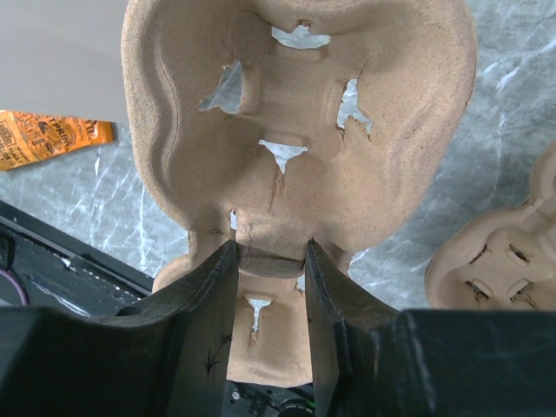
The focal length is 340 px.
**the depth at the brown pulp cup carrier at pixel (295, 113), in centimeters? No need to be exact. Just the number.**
14

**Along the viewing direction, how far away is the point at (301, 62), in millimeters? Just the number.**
126

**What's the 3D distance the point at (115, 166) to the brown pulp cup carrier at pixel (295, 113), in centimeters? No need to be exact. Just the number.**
38

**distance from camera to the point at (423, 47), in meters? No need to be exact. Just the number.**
0.09

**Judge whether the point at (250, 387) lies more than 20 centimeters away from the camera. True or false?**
true

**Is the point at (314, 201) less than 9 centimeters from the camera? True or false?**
false

